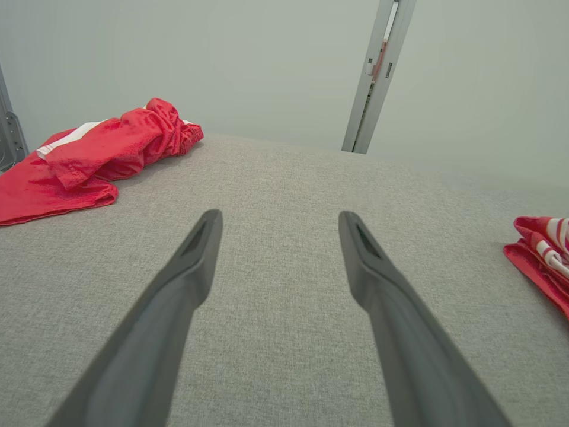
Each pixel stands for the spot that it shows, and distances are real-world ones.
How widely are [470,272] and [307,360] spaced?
7.45 inches

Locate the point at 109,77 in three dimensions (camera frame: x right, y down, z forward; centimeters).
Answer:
(-47.3, -37.0, 73.7)

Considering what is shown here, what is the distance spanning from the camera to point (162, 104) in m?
0.413

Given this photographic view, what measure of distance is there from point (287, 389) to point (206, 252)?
0.147m

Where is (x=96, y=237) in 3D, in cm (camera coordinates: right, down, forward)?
(-17.2, 2.2, 25.4)

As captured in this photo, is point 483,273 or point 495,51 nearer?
point 483,273

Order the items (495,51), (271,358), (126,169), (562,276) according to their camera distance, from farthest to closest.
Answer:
(495,51)
(126,169)
(562,276)
(271,358)

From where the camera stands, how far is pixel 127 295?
0.216 m

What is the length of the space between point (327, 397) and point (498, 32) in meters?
0.872

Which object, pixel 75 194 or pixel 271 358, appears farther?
pixel 75 194

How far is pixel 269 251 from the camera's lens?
0.270 metres

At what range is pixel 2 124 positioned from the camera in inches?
30.23

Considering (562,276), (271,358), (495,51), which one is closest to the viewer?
(271,358)

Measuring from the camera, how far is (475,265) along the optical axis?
295 mm

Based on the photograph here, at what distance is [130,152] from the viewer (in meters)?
0.308

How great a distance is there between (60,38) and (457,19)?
98.8 cm

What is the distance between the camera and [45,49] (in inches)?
27.41

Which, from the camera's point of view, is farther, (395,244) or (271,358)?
(395,244)

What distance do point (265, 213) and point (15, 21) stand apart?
905mm

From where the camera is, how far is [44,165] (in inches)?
12.68

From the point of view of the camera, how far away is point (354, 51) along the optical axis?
696 mm

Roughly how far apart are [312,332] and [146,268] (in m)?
0.143

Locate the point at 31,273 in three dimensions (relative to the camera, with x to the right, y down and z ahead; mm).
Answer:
(-202, 48, 217)
